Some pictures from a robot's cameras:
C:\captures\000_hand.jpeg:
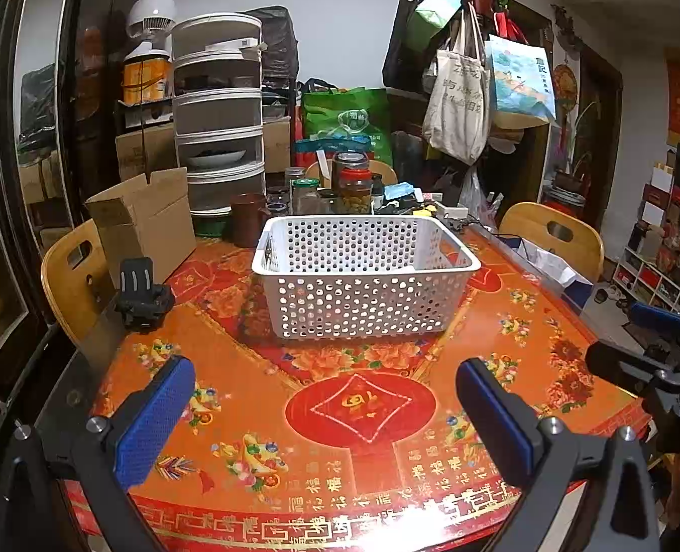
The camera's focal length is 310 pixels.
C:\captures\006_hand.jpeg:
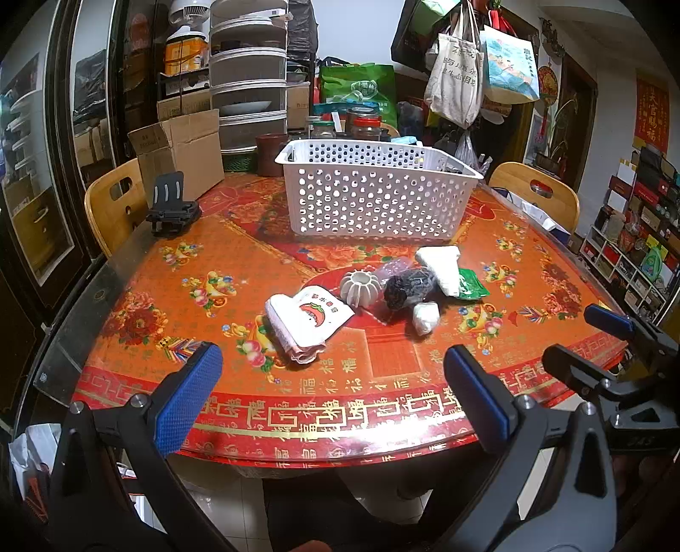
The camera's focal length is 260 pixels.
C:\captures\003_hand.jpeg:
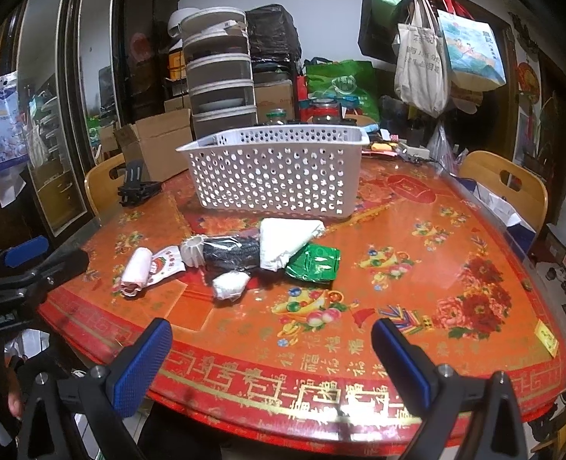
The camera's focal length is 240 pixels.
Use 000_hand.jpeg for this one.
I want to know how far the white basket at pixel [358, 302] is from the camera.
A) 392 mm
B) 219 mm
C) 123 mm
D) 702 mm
A
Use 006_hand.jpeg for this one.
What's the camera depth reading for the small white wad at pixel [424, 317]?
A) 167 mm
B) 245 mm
B
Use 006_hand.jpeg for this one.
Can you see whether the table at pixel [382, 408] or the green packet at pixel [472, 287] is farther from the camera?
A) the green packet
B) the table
A
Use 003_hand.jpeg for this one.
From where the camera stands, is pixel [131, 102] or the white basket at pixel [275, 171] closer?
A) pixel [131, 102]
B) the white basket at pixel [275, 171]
B
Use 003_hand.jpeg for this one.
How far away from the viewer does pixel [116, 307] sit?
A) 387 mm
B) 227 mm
B
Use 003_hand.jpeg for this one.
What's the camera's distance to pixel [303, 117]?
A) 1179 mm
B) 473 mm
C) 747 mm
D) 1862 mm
A
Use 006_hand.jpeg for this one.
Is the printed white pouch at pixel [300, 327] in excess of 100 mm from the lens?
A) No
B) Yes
B
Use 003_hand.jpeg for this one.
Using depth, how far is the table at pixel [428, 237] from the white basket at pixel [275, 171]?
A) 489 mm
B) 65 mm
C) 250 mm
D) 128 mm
C
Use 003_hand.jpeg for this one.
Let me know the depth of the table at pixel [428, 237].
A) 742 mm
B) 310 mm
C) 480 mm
B
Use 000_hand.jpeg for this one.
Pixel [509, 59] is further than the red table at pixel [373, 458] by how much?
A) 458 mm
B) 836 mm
A
